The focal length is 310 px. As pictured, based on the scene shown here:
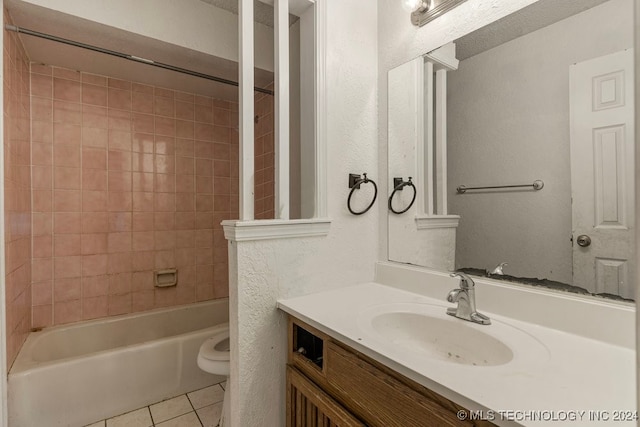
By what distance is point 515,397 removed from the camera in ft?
1.89

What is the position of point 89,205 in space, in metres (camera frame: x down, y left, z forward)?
(-0.06, 1.65, 2.19)

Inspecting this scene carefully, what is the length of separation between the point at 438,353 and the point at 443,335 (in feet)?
0.21

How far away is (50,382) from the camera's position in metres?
1.59

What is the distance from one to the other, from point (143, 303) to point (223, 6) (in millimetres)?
2166

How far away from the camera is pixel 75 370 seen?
1.65 metres

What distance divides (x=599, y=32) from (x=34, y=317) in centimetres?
314

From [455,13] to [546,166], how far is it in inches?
27.3

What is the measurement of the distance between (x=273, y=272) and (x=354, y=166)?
23.9 inches

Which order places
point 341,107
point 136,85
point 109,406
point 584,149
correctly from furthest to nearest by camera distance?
point 136,85, point 109,406, point 341,107, point 584,149

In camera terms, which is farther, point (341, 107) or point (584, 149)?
point (341, 107)

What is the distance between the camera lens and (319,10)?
1329 mm

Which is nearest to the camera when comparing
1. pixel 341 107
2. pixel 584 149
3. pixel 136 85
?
pixel 584 149

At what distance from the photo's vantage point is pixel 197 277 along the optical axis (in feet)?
8.45

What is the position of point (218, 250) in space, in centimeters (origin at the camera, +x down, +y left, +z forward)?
(33, 89, 268)

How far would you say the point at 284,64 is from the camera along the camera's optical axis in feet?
4.16

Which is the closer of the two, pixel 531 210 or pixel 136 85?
pixel 531 210

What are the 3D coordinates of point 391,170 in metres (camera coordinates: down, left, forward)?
(-0.20, -0.34, 1.44)

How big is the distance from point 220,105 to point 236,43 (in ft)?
2.69

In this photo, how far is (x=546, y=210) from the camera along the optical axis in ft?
3.23

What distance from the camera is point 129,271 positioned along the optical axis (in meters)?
2.32

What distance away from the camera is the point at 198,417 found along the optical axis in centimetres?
174

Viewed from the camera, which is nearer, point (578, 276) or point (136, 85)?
point (578, 276)
